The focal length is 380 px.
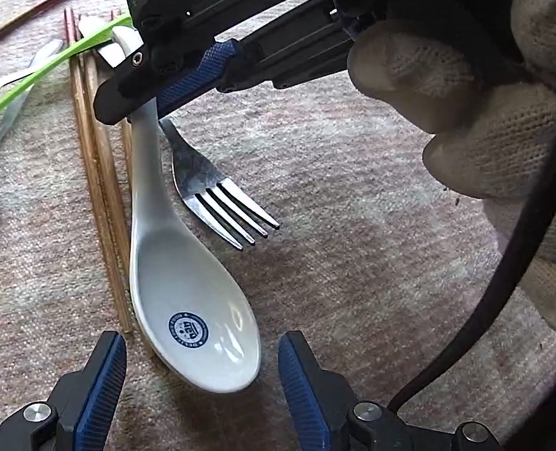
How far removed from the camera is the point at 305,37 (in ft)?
0.419

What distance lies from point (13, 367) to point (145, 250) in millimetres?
68

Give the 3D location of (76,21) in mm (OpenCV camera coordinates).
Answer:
(-124, -137, 197)

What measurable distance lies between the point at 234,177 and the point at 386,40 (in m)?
0.103

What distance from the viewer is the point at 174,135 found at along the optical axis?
0.549 feet

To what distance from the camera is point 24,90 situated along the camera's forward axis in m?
0.158

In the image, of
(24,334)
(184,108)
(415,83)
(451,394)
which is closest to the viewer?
(415,83)

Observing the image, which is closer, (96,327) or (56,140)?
(96,327)

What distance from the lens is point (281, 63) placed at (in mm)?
135

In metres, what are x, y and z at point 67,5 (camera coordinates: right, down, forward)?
(-0.139, -0.161, 0.205)

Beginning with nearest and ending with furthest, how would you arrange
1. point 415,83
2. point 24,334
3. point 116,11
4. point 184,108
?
point 415,83 < point 24,334 < point 184,108 < point 116,11

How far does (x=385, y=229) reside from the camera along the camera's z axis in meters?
0.180

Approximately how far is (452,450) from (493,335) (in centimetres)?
13.0

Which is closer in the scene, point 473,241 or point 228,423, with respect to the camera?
point 228,423

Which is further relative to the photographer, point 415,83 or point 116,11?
point 116,11

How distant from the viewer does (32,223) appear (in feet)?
0.439

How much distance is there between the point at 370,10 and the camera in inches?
3.55

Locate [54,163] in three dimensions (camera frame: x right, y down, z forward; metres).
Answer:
(-0.100, -0.030, 0.149)

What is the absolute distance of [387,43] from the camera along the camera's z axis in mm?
84

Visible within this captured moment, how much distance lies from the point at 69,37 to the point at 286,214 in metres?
0.170

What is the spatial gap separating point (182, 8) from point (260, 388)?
128 mm

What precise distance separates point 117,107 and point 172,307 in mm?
80

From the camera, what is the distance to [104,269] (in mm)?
135
